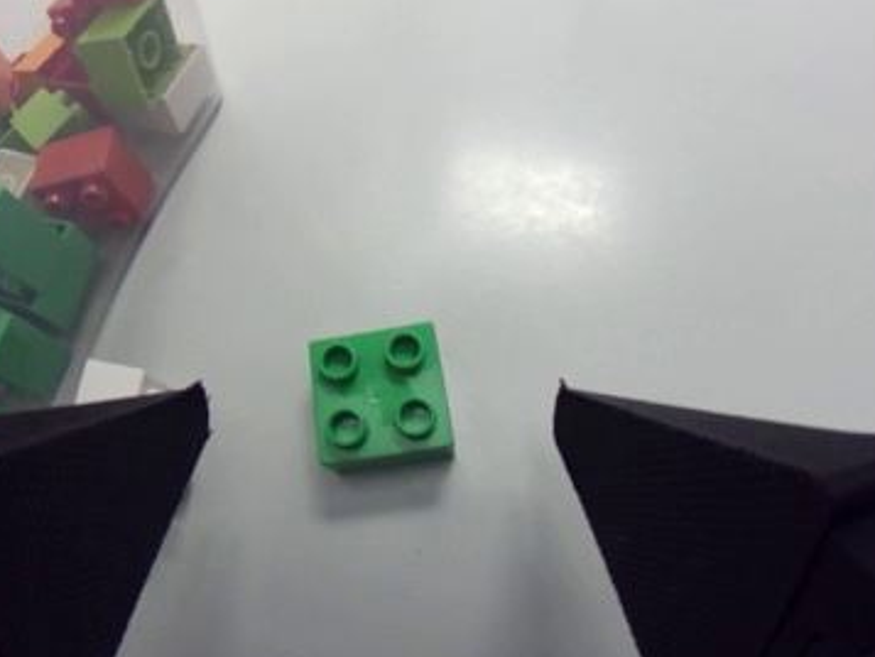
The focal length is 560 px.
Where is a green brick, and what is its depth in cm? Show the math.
Position in the image: (378, 373)
Edge pixels: (314, 405), (445, 389)
Size in the image = √((445 − 314)² + (405 − 389)²) = 132 px
Real size ≈ 3.1 cm
Depth = focal length × real size / size in the image = 560 × 3.1 / 132 = 13.2 cm
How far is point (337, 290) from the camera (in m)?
0.16
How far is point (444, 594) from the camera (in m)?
0.12
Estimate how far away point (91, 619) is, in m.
0.06
